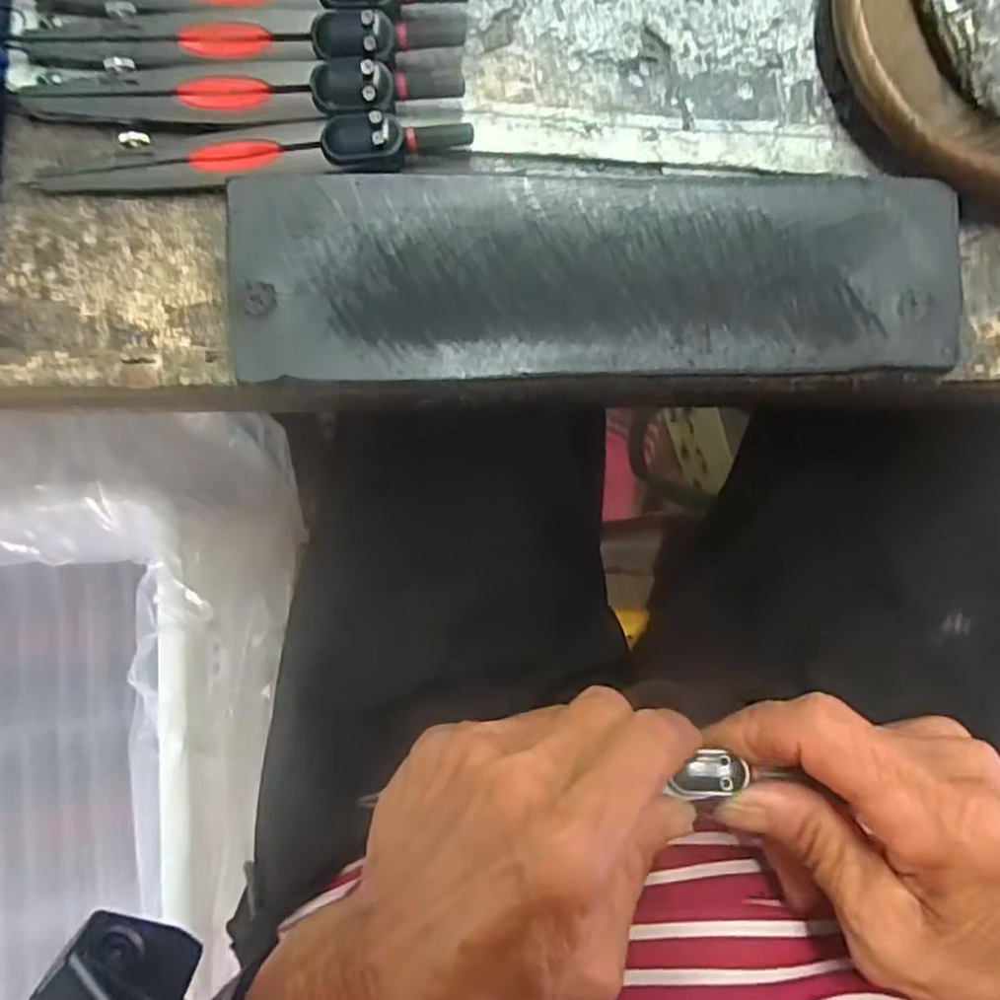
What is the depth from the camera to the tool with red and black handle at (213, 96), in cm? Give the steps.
Edges: (16, 107), (465, 84)
True span across the view ~ 13.0 cm
Span in the image = sqrt((465 - 16)**2 + (107 - 84)**2) = 450 px
Focal length ~ 700 px
Distance from the camera = focal length * true span / span in the image = 700 * 13.0 / 450 = 20.2 cm
